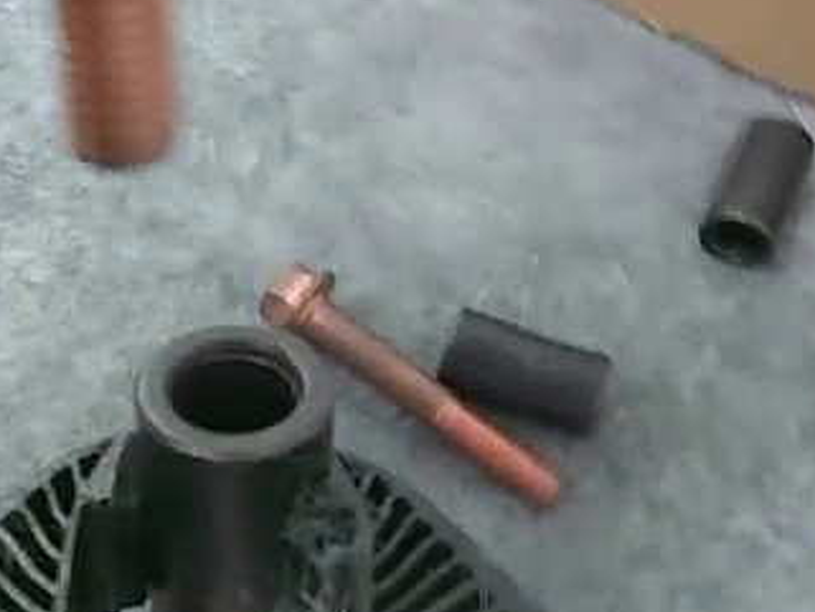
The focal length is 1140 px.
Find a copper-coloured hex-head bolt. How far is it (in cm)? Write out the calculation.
Position in the image: (300, 303)
Endpoints: (278, 282), (560, 478)
Apparent size = sqrt((560 - 278)**2 + (478 - 282)**2) = 343 px
Physical size ~ 7.3 cm
Depth = focal length * physical size / apparent size = 1140 * 7.3 / 343 = 24.3 cm
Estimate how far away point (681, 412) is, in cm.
25.5
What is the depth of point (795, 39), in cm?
28.8
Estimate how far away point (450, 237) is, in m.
0.277
